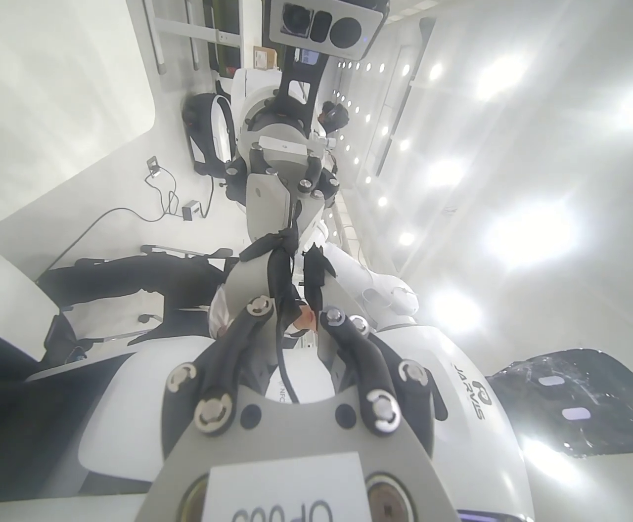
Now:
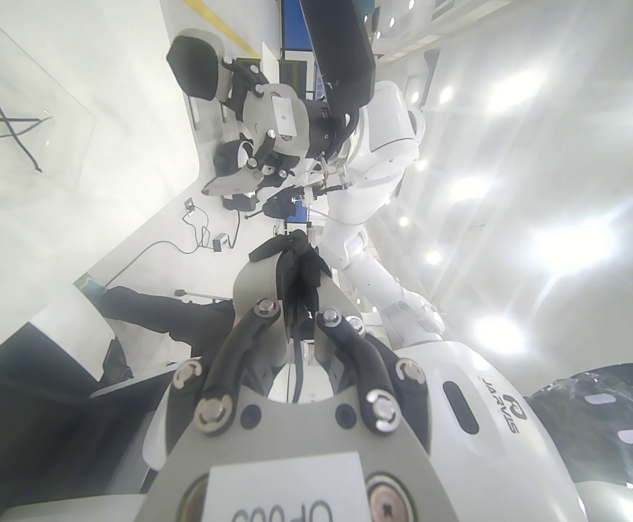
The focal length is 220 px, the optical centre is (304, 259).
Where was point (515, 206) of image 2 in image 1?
[485, 194]
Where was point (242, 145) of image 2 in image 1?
[216, 100]
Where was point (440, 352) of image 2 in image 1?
[414, 338]
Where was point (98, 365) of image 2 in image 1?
[37, 344]
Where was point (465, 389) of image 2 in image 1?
[437, 375]
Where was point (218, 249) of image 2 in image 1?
[189, 218]
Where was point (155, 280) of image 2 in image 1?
[113, 249]
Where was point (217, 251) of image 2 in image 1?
[188, 220]
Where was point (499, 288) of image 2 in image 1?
[461, 270]
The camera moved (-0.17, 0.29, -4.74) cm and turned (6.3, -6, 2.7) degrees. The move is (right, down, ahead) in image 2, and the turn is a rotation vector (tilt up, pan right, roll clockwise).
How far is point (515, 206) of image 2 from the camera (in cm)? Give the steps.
In image 1: (485, 194)
Lens distortion: small
Corrected for the turn = (485, 194) rotated by (-6.3, 6, -2.7) degrees = (518, 205)
Parallax in x = 518 − 515 = 3 px, too small to triangulate
Depth by eye ≈ 331.5 cm
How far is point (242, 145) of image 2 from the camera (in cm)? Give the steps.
In image 1: (216, 100)
Lens distortion: small
Corrected for the turn = (216, 100) rotated by (-6.3, 6, -2.7) degrees = (241, 142)
Parallax in y = 142 − 145 = -3 px, too small to triangulate
Depth by eye ≈ 218.3 cm
